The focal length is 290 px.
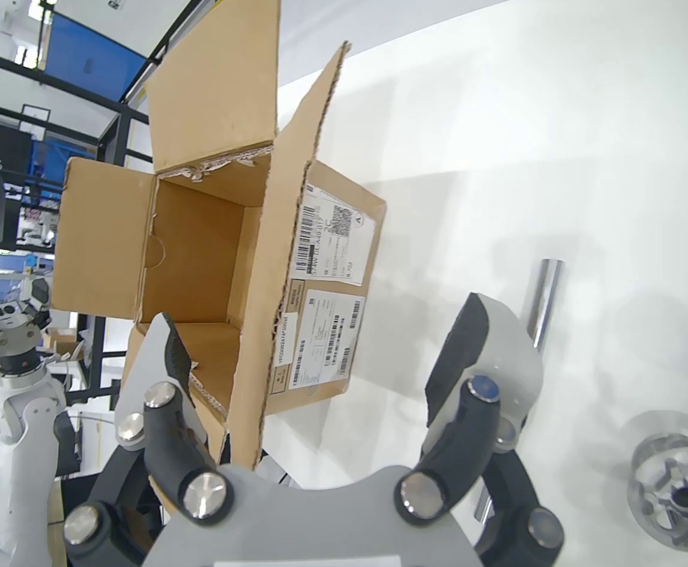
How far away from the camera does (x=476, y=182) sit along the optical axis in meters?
0.28

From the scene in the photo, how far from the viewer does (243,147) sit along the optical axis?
9.98 inches

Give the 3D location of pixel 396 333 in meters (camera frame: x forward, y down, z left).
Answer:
(0.322, 0.058, -0.056)

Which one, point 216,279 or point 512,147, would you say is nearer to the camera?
point 512,147

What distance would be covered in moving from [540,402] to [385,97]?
0.36 meters

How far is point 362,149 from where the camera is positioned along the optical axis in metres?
0.37

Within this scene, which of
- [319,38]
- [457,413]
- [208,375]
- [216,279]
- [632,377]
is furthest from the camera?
[319,38]

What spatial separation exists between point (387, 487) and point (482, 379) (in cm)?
3.5

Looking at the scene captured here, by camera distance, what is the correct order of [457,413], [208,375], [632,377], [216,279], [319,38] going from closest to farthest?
[457,413] → [632,377] → [208,375] → [216,279] → [319,38]

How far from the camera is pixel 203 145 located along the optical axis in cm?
30.0

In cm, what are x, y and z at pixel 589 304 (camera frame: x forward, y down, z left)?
(21.8, 1.7, -18.3)

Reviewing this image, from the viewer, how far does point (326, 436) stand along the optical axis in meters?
0.38

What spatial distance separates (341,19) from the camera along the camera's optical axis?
127.7cm

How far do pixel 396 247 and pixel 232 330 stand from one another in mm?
316

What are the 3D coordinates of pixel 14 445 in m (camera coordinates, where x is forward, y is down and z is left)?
(0.394, 0.260, 0.524)

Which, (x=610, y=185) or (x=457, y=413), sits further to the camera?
(x=610, y=185)

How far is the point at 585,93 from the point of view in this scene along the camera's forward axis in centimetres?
22.3

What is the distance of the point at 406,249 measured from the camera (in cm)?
32.0

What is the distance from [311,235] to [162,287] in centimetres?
33.1

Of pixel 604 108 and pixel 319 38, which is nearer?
pixel 604 108

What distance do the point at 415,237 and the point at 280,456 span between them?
1.209 feet

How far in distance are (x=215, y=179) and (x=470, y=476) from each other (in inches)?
15.91

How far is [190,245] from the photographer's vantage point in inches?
18.37
